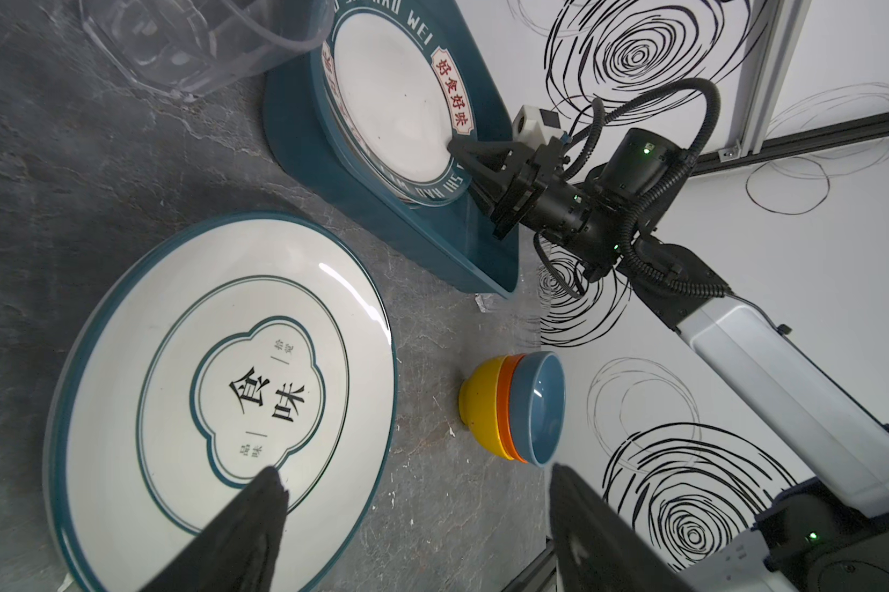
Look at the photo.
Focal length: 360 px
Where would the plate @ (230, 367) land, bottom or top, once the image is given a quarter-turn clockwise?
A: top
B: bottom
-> A
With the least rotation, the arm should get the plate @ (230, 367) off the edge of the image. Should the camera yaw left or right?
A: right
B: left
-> A
